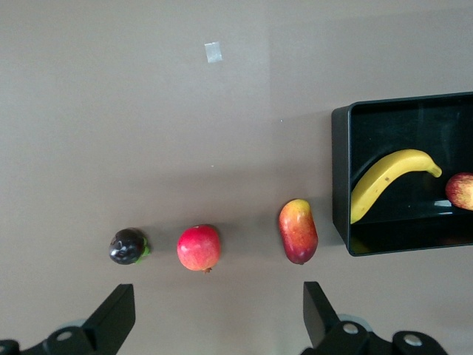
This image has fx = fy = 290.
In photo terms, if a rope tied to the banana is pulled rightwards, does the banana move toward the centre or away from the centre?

away from the centre

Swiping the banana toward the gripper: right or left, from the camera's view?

left

